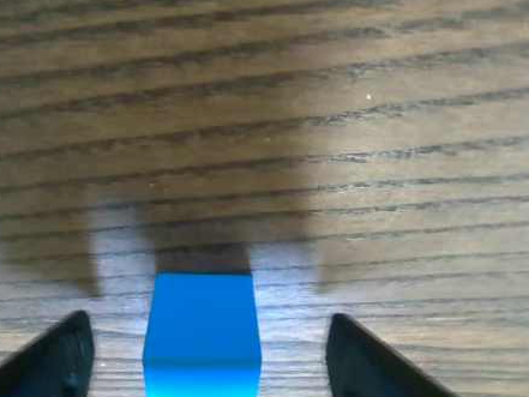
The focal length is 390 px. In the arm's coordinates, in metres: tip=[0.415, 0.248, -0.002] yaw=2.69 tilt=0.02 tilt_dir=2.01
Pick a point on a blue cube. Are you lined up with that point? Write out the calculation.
Blue cube: at (200, 344)
Spot straight below the gripper: (211, 332)
Offset right in the image ≈ -0.002 m
Offset up in the image ≈ 0.009 m (measured in the arm's xy plane; from this camera angle, the point appears below the landing spot)
Image right, in the arm's axes = (cos(yaw), sin(yaw)) = (cos(2.69), sin(2.69)) = (-0.900, 0.436)
Image up, in the arm's axes = (-sin(yaw), cos(yaw)) = (-0.436, -0.900)
Move = offset right × image right + offset up × image up = -0.002 × (-0.900, 0.436) + 0.009 × (-0.436, -0.900) = (-0.002, -0.009) m
Goal = tip + move = (0.415, 0.248) + (-0.002, -0.009) = (0.413, 0.239) m
Length of the move = √((-0.002)² + (-0.009)²) = 0.009 m
Lined up (within 0.02 m)? 0.009 < 0.02, so yes
